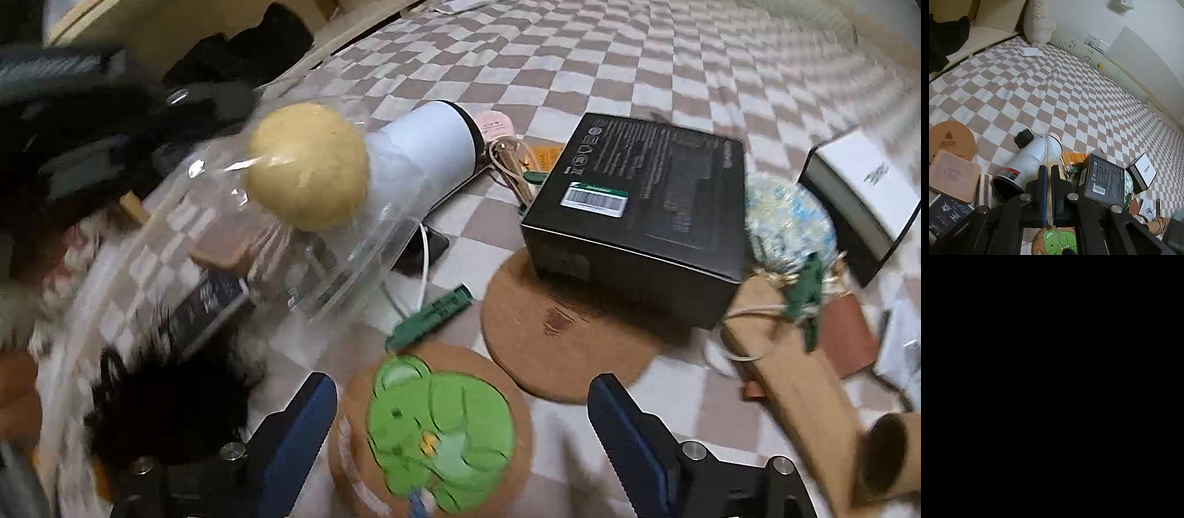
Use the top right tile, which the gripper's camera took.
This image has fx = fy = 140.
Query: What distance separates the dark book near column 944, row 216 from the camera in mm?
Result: 107
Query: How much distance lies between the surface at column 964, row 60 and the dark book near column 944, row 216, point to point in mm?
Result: 393
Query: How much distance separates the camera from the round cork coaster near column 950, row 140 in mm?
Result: 183
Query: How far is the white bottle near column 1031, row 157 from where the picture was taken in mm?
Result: 203
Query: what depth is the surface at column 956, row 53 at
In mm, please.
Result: 285
